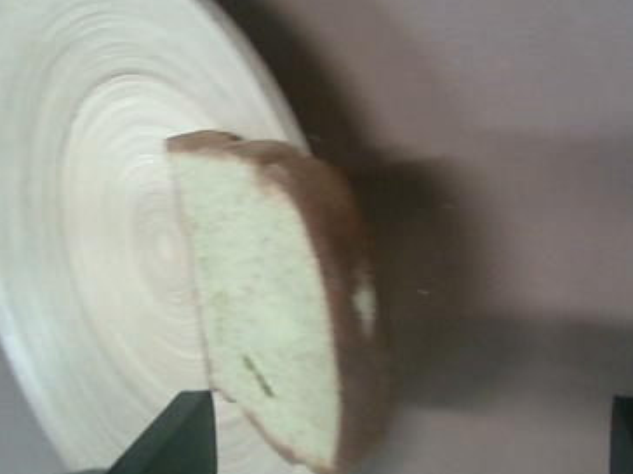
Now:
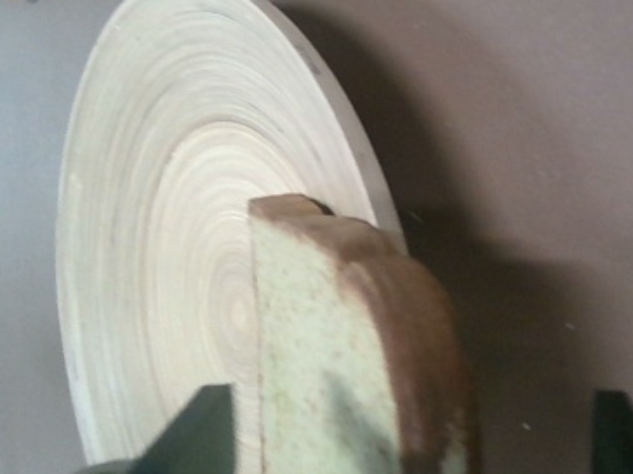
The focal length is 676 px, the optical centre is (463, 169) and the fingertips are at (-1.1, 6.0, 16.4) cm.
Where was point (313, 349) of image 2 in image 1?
[244, 244]
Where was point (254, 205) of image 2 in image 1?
[172, 142]
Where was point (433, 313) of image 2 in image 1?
[337, 193]
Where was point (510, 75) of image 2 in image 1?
[381, 10]
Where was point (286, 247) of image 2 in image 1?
[209, 169]
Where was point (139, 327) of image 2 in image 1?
[66, 276]
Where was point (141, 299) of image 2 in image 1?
[64, 250]
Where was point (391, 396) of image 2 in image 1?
[312, 254]
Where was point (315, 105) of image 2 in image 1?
[216, 48]
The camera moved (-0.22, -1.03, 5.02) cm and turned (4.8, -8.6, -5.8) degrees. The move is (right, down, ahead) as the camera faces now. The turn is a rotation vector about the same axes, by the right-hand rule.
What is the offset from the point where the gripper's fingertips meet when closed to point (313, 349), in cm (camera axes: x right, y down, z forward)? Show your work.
In image 1: (244, 244)
Lens distortion: small
Without the rotation = (244, 244) rotated by (-4.8, 8.6, 5.8) degrees = (341, 281)
Parallax in y = 281 - 349 = -68 px
Pixels from centre = 281 - 169 = 112 px
Depth = (focal length * move down - pixels from centre * move ahead) / parallax = (676 * (-1.03) - 112 * 5.02) / (-68) = (-696.28 - 562.24) / (-68) = -1258.52 / (-68) = 18.5 cm
Right of the camera = (x - centre x) * depth / focal length = (313 - 463) * 18.5 / 676 = -4.1 cm
Down from the camera = (y - centre y) * depth / focal length = (349 - 169) * 18.5 / 676 = 4.9 cm
From the fingertips = (right, down, depth) - fingertips = (-4.1, 4.9, 18.5) - (-1.1, 6.0, 16.4) = (-3.0, -1.1, 2.1) cm
Between the fingers? no
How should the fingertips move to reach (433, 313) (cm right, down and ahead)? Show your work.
In image 1: (337, 193)
Lens distortion: small
Without the rotation = (337, 193) rotated by (-4.8, 8.6, 5.8) degrees = (435, 241)
Parallax in y = 241 - 313 = -72 px
Pixels from centre = 241 - 169 = 72 px
Depth = (focal length * move down - pixels from centre * move ahead) / parallax = (676 * (-1.03) - 72 * 5.02) / (-72) = (-696.28 - 361.44) / (-72) = -1057.72 / (-72) = 14.7 cm
Right of the camera = (x - centre x) * depth / focal length = (433 - 463) * 14.7 / 676 = -0.7 cm
Down from the camera = (y - centre y) * depth / focal length = (313 - 169) * 14.7 / 676 = 3.1 cm
From the fingertips = (right, down, depth) - fingertips = (-0.7, 3.1, 14.7) - (-1.1, 6.0, 16.4) = (0.4, -2.9, -1.7) cm
Between the fingers? no
